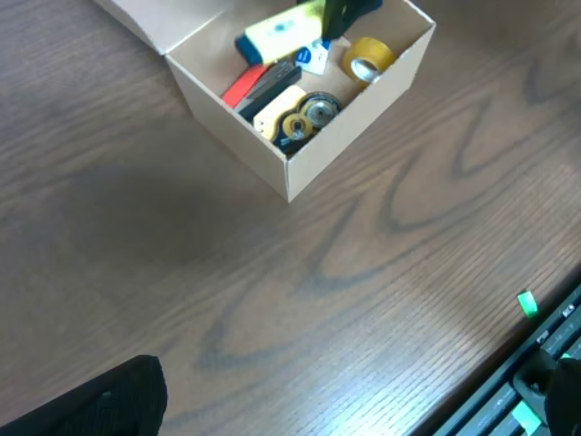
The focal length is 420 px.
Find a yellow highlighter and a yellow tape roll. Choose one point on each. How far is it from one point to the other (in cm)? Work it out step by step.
Yellow highlighter: at (286, 32), depth ≈ 27.7 cm
Yellow tape roll: at (368, 57), depth ≈ 41.0 cm
Difference across the image ≈ 7.2 cm
Depth difference = 41.0 - 27.7 = 13.3 cm
Total distance = √(difference across the image² + depth difference²) = √(7.2² + 13.3²) = 15.1 cm
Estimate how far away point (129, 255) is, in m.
0.38
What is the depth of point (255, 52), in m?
0.27
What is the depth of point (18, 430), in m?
0.06
